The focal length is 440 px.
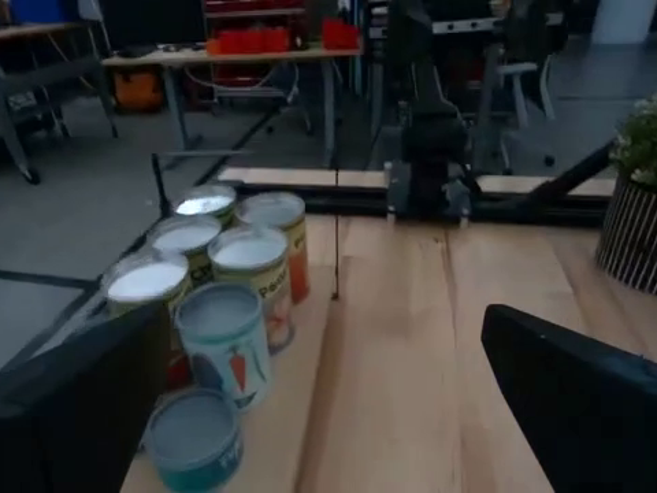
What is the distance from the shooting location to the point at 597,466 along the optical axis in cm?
7.8

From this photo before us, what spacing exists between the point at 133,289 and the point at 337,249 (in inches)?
13.72

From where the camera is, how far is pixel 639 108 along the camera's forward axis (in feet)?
1.680

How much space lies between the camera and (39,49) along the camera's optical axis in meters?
3.661

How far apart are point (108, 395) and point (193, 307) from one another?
0.264 m

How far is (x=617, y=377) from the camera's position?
0.241ft

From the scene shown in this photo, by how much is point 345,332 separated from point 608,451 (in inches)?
16.55

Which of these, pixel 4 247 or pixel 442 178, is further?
pixel 4 247

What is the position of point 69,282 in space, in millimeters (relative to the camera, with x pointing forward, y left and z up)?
(2040, 1251, -174)

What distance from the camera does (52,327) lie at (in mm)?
1749

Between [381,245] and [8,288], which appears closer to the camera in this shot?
[381,245]

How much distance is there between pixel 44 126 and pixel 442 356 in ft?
15.671

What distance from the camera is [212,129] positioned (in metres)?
4.079

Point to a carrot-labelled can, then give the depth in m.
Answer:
(222, 341), 0.302 m

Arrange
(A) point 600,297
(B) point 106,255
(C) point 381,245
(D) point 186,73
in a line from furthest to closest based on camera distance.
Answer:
1. (D) point 186,73
2. (B) point 106,255
3. (C) point 381,245
4. (A) point 600,297

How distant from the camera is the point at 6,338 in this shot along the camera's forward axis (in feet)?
5.545

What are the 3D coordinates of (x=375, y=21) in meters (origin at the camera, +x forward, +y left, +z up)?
(0.438, -0.045, 0.221)

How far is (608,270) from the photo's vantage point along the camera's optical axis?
577 mm
